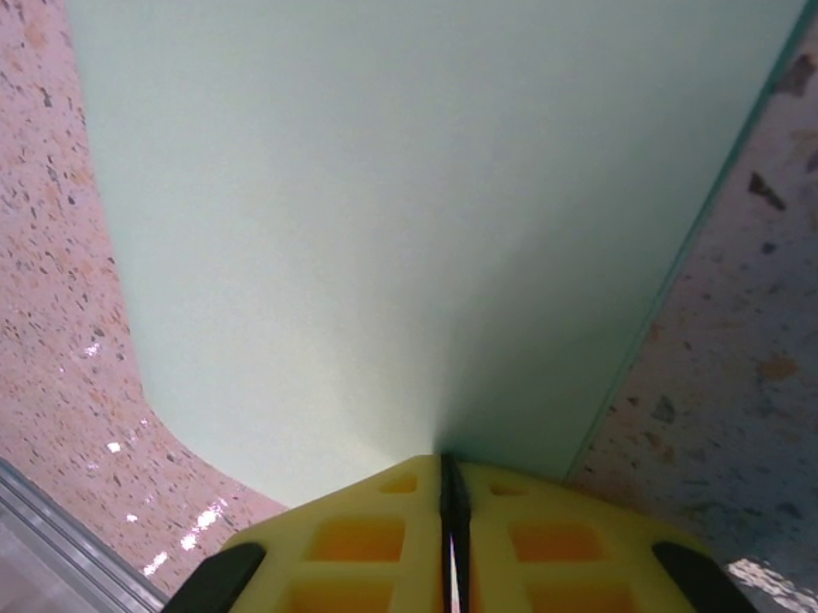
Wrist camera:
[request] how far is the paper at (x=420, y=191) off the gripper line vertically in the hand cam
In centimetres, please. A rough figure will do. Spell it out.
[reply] Up: five centimetres
